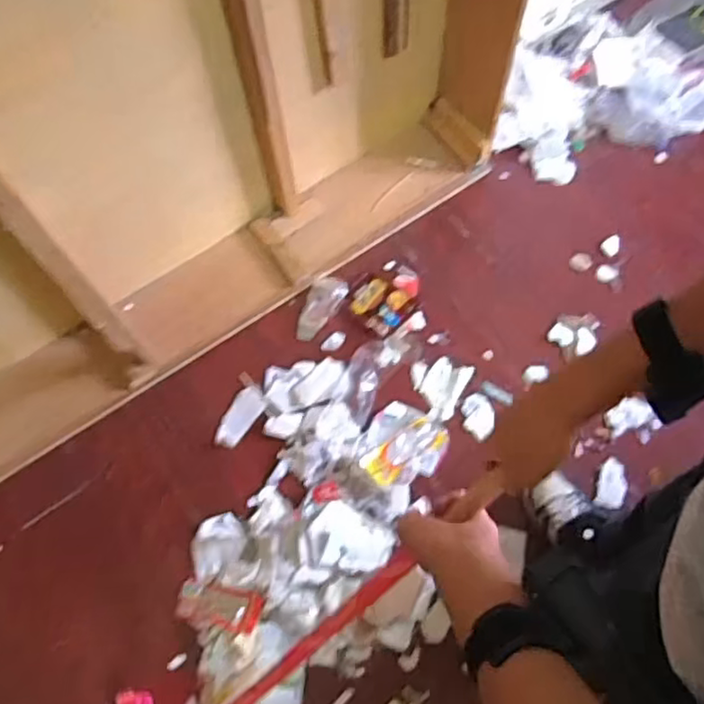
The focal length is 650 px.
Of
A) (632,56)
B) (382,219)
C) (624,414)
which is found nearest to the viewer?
(624,414)

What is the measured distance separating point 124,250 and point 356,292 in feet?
1.677

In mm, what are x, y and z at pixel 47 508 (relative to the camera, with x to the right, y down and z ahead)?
(-633, 324, 1356)

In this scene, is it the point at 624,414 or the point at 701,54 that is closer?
the point at 624,414

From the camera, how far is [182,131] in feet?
4.240

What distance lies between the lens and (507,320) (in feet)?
4.932

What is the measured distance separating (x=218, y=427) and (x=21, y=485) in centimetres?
42.8

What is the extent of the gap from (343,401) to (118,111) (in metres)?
0.718

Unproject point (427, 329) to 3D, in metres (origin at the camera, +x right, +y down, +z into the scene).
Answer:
(0.171, -0.052, 1.491)

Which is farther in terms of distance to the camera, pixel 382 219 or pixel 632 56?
pixel 632 56

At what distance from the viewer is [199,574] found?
1.297m

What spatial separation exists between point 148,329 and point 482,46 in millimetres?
976

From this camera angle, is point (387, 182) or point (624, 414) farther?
point (387, 182)

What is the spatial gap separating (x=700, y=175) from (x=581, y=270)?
1.379 feet

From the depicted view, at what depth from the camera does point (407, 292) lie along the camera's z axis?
151.2 cm

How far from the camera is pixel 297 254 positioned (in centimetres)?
151.5

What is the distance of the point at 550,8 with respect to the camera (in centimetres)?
174.7

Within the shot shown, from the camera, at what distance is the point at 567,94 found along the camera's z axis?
1.694 m

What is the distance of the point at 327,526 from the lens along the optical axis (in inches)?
51.64

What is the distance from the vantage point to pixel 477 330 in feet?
4.898

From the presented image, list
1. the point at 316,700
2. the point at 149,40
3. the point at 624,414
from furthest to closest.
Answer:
the point at 624,414 > the point at 316,700 > the point at 149,40

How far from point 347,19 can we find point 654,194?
0.876 m

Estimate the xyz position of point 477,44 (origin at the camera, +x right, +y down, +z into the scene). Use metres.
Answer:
(0.282, -0.690, 1.467)
